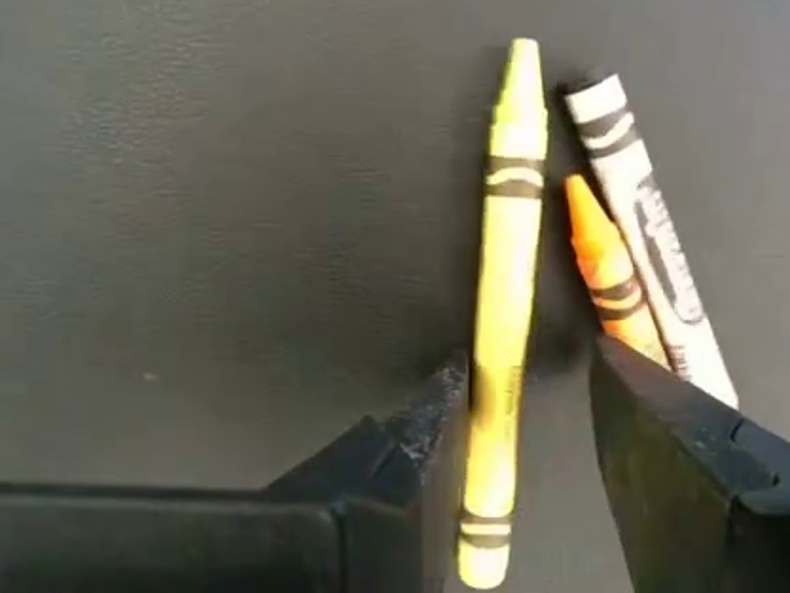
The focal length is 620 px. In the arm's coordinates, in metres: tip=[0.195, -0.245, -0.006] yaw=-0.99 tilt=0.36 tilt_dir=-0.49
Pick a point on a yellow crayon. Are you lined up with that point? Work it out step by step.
Yellow crayon: at (502, 271)
Where the gripper would land: (513, 364)
Error right in the image ≈ -0.006 m
Error up in the image ≈ 0.018 m
Image right, in the arm's axes = (cos(yaw), sin(yaw)) = (cos(-0.99), sin(-0.99)) = (0.549, -0.836)
Image up, in the arm's axes = (-sin(yaw), cos(yaw)) = (0.836, 0.549)
Move = error right × image right + error up × image up = -0.006 × (0.549, -0.836) + 0.018 × (0.836, 0.549) = (0.012, 0.015) m
Goal = tip + move = (0.195, -0.245) + (0.012, 0.015) = (0.207, -0.230) m
Length of the move = √(0.012² + 0.015²) = 0.019 m
Lined up (within 0.02 m)? 0.019 < 0.02, so yes
